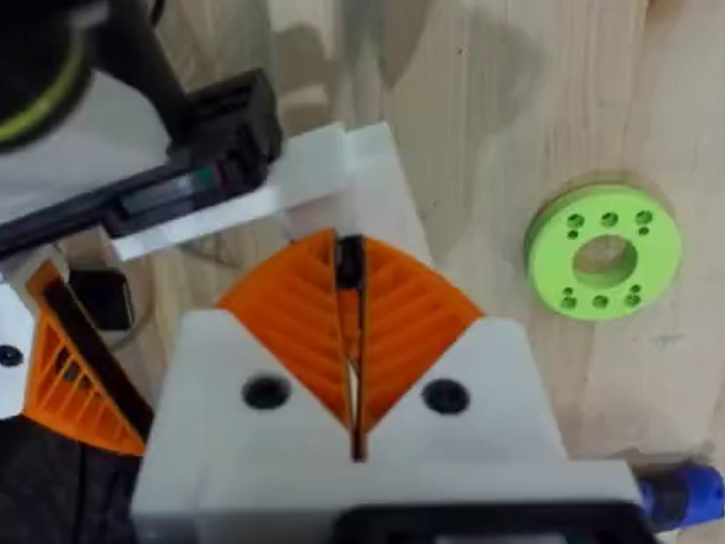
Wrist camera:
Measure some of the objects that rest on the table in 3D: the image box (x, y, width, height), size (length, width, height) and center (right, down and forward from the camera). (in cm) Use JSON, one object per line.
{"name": "green plastic ring", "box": [524, 184, 157, 137], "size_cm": [8.7, 8.6, 2.1], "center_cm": [14.2, -1.4, 37.9]}

